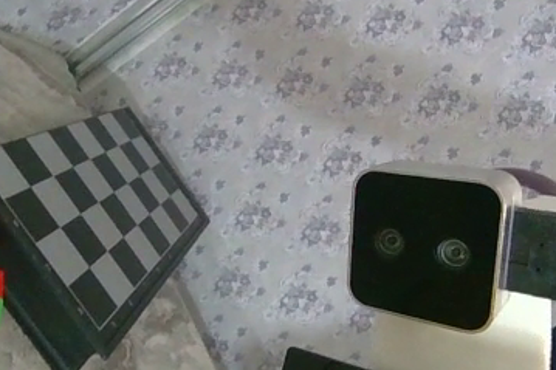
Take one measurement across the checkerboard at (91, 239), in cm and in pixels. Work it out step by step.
Real size ~ 17.7 cm
Edge pixels: (22, 138), (140, 311)
Size in the image = sqrt((140 - 22)**2 + (311 - 138)**2) = 209 px
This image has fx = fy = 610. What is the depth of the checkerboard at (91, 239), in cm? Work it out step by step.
Distance from the camera = focal length * real size / size in the image = 610 * 17.7 / 209 = 51.7 cm
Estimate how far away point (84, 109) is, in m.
0.751
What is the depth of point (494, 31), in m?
0.678
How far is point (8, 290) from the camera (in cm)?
44.1
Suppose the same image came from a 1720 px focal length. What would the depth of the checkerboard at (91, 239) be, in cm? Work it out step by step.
Distance from the camera = focal length * real size / size in the image = 1720 * 17.7 / 209 = 145.7 cm
